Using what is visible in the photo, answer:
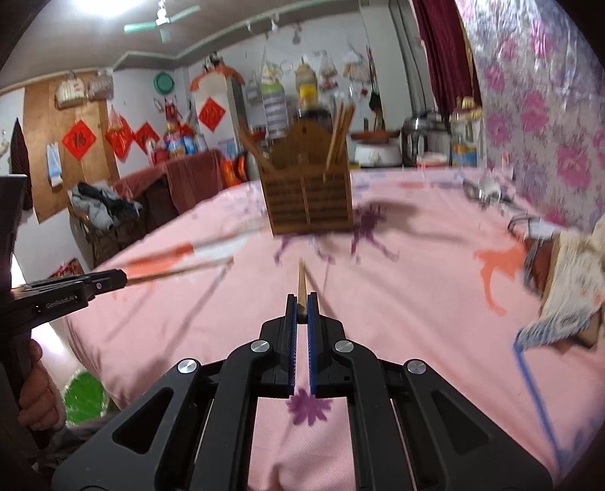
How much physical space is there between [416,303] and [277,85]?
249.1cm

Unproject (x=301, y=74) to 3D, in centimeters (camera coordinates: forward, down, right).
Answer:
(213.0, -188.5, -1.0)

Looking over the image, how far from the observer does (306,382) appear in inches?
5.94

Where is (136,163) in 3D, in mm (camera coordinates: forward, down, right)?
(2101, -916, -1953)

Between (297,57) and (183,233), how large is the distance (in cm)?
262.1

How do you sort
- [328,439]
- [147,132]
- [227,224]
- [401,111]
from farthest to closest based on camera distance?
[147,132], [401,111], [227,224], [328,439]

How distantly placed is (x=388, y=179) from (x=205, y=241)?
20.80 inches

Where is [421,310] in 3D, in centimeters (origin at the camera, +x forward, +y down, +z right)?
(19.3, 6.5, 11.2)

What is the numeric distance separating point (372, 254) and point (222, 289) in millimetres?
203

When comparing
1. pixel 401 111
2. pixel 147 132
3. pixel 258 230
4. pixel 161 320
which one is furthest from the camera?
pixel 147 132

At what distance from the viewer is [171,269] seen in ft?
1.16

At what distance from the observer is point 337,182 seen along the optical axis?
1.157 ft

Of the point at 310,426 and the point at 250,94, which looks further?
the point at 250,94

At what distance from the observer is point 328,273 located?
281mm

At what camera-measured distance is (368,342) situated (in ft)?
0.58

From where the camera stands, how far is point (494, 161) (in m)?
0.54

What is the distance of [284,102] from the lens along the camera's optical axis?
2.09 metres

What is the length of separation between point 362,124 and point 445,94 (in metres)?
1.57

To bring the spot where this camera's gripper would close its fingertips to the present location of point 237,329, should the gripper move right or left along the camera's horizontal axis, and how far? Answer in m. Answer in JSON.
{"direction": "left", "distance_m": 0.067}

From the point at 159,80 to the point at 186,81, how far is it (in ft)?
1.43

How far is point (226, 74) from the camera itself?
205.6cm

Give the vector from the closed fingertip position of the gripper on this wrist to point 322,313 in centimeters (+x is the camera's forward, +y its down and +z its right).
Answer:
(9.0, 3.4, 1.8)

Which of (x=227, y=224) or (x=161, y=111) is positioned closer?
(x=227, y=224)

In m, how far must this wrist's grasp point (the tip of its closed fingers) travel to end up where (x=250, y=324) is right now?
0.12

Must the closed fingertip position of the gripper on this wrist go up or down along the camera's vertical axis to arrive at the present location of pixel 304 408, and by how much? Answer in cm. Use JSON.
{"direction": "down", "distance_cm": 7.8}

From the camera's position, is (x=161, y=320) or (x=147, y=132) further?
(x=147, y=132)

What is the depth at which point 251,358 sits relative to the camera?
0.07 metres
